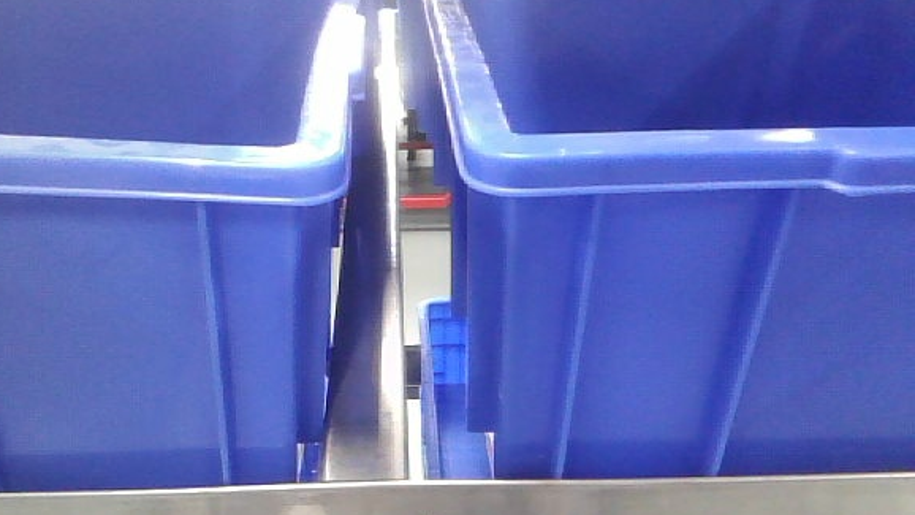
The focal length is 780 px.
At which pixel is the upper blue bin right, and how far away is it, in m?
(686, 181), 0.255 m
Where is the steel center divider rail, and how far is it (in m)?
(366, 438), 0.358 m
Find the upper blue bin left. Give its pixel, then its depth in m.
(125, 175), 0.250 m
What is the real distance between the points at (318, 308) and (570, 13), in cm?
46.6
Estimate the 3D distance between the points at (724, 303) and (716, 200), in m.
0.045
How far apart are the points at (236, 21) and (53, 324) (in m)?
0.331
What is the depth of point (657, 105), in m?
0.713
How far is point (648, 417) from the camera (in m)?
0.330
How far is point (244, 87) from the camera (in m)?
0.572
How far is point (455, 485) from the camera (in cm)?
33.0
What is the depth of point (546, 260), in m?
0.285
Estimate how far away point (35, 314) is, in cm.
29.7
